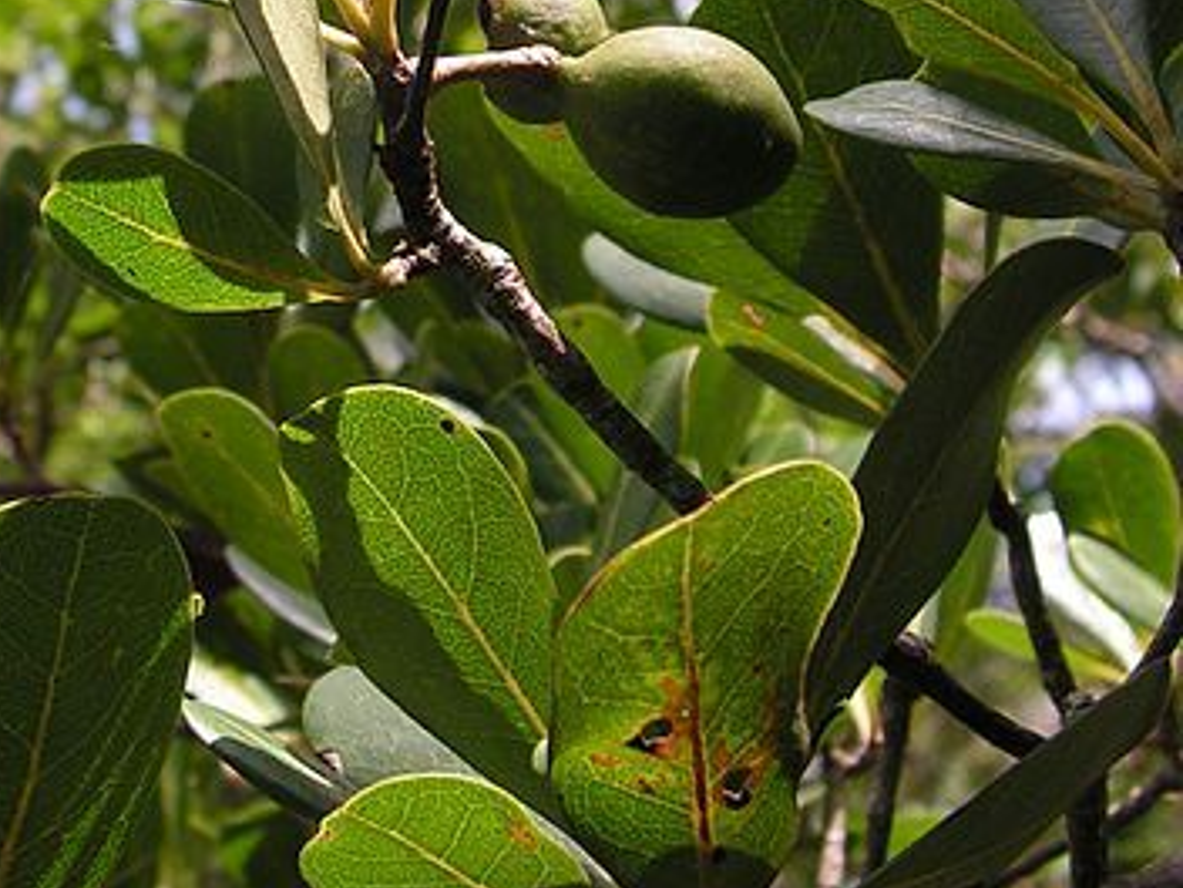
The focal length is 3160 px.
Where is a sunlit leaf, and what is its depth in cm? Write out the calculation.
Position in the image: (428, 570)
Opposite edges: (344, 391), (536, 788)
Span in the image = sqrt((536 - 344)^2 + (788 - 391)^2) = 441 px
Real span: about 4.6 cm
Distance from the camera = focal length * real span / span in the image = 3160 * 4.6 / 441 = 33.0 cm
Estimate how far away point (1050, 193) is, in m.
0.343
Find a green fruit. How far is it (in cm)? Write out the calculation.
Position in the image: (680, 119)
Opposite edges: (562, 79), (794, 163)
Span in the image = sqrt((794 - 562)^2 + (163 - 79)^2) = 247 px
Real span: about 2.5 cm
Distance from the camera = focal length * real span / span in the image = 3160 * 2.5 / 247 = 32.0 cm
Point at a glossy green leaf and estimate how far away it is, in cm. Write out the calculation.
Position in the image: (942, 452)
Opposite edges: (811, 724), (1053, 240)
Span in the image = sqrt((1053 - 811)^2 + (724 - 240)^2) = 541 px
Real span: about 5.5 cm
Distance from the camera = focal length * real span / span in the image = 3160 * 5.5 / 541 = 32.1 cm
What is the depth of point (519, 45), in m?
0.339
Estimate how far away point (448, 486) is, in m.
0.325
